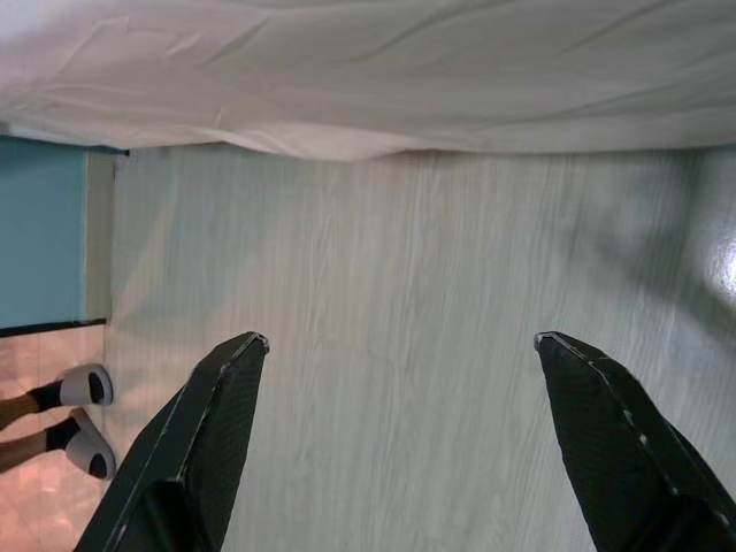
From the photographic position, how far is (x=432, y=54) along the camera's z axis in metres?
0.266

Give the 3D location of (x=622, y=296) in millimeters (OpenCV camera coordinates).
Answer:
(256, 20, 484)

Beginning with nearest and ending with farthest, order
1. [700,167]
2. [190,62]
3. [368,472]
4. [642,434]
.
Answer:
[642,434] → [190,62] → [700,167] → [368,472]

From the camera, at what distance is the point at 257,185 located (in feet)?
2.912

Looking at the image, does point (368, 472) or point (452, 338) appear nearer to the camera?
point (452, 338)

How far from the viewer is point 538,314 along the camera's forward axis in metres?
0.541

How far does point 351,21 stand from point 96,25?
0.193 meters

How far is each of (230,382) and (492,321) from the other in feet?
1.722

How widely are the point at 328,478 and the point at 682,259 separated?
2.055ft

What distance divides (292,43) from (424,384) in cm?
48.7

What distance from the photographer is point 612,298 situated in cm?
49.0

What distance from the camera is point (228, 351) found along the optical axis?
9.3cm

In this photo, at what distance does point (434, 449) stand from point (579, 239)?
0.341 m

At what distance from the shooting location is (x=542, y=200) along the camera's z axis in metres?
0.530

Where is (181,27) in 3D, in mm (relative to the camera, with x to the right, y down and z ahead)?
(-119, -154, 290)

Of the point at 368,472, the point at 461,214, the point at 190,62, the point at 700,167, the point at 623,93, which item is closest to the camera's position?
the point at 623,93

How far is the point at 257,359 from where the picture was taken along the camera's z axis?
104 mm

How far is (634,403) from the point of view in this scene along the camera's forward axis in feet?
0.259

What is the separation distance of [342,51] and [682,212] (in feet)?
1.187

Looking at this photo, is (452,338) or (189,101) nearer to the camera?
(189,101)

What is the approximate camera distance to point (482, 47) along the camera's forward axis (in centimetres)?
24.6

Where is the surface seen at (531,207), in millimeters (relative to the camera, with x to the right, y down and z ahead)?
(181, -78, 538)

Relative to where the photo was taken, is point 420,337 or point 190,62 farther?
point 420,337
